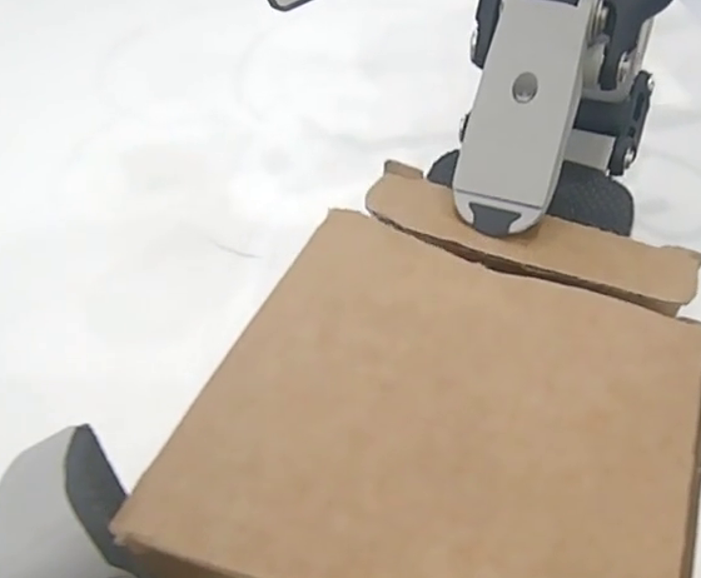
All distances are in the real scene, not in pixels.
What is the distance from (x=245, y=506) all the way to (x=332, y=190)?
206mm

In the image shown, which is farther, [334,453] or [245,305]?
[245,305]

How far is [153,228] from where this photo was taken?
0.258 meters

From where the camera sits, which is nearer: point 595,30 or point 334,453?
point 334,453

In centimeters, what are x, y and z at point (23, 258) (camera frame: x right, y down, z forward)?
(-11.9, -1.0, 24.6)

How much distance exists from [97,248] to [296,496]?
19.0cm

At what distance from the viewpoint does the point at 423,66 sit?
1.177 ft

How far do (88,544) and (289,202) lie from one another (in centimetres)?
20.1

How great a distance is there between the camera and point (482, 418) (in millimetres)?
95

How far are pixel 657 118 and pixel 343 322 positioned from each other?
0.978 feet

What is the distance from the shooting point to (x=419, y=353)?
0.107 m

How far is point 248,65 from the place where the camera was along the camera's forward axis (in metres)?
0.353

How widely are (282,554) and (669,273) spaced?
0.320 feet

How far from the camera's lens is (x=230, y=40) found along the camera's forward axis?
1.214 feet

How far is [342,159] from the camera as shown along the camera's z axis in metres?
0.293

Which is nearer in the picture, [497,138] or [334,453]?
[334,453]

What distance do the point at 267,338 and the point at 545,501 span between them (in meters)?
0.055

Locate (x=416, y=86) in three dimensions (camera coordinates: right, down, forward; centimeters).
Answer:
(3.5, -10.4, 34.3)

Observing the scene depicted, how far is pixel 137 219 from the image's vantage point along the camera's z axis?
0.858ft

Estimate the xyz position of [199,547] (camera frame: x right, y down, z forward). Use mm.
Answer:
(-21, 35, 80)

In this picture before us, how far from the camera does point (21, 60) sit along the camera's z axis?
1.153ft

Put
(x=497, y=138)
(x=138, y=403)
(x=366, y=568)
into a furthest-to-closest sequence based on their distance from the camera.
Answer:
(x=138, y=403)
(x=497, y=138)
(x=366, y=568)

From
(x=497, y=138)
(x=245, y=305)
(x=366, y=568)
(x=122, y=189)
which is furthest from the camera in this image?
(x=122, y=189)
